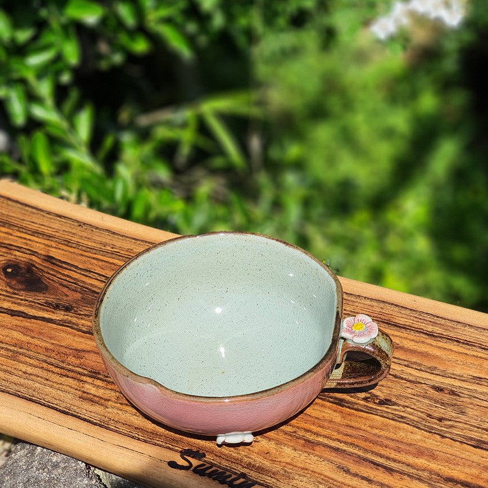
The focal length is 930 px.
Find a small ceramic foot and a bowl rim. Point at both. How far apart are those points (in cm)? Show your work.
Small ceramic foot: pixel (235, 437), depth ≈ 48.2 cm
Bowl rim: pixel (230, 397), depth ≈ 45.6 cm
Difference in the image plane ≈ 2.5 cm
Depth difference = 48.2 − 45.6 = 2.6 cm
Straight-line distance = √(difference in the image plane² + depth difference²) = √(2.5² + 2.6²) = 3.6 cm
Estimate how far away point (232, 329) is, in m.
0.58
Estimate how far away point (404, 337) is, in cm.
57.2
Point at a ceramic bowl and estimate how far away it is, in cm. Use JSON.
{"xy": [221, 332], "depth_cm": 58.3}
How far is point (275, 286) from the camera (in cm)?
57.9
